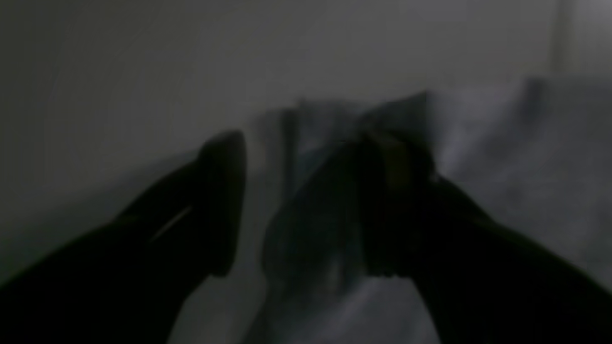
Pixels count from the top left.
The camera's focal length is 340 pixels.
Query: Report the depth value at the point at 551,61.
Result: 0.121 m
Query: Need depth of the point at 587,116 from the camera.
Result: 0.125 m
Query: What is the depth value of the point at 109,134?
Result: 0.112 m
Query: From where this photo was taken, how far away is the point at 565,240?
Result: 0.133 m
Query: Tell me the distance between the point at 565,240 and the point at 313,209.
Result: 0.102 m
